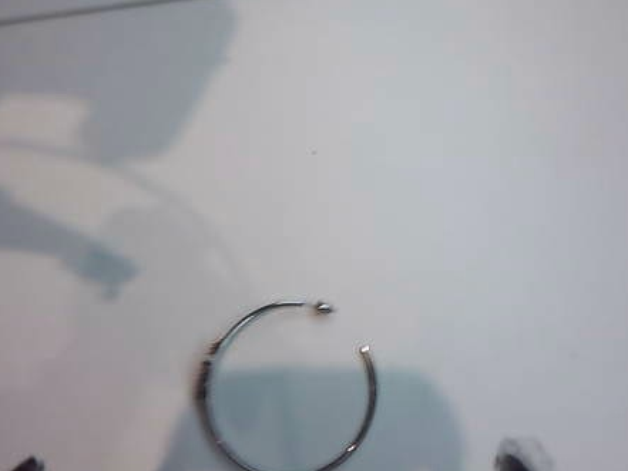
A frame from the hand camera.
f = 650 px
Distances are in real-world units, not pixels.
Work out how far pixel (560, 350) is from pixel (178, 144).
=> approx. 0.155 m
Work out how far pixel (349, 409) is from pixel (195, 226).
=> approx. 0.082 m
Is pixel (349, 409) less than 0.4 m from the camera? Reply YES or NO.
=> YES
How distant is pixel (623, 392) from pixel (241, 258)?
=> approx. 0.138 m
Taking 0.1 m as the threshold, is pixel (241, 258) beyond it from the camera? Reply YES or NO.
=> YES
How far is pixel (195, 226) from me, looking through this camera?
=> approx. 0.230 m
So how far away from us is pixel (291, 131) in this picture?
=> approx. 0.248 m
